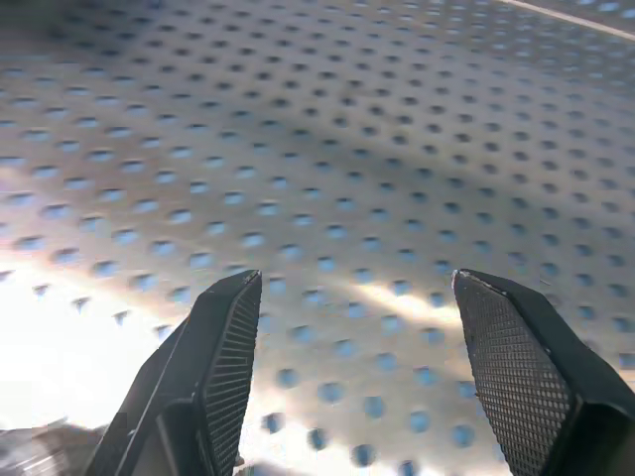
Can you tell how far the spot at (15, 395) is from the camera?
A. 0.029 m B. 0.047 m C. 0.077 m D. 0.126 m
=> D. 0.126 m
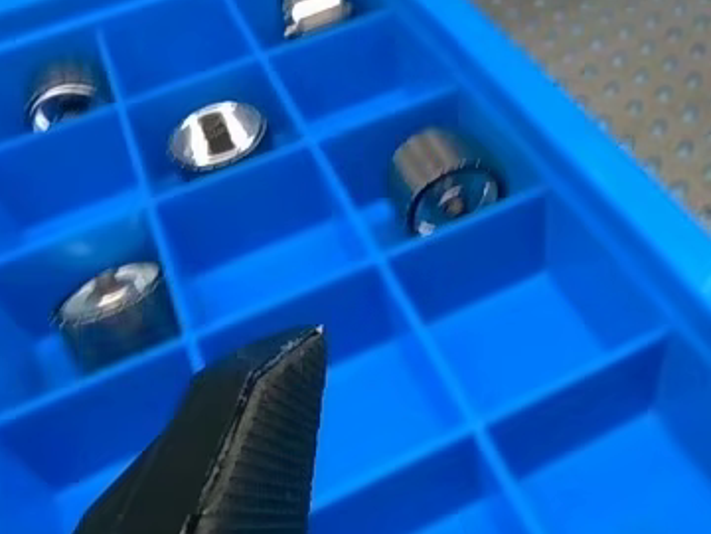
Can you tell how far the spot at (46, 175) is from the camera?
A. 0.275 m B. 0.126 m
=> A. 0.275 m
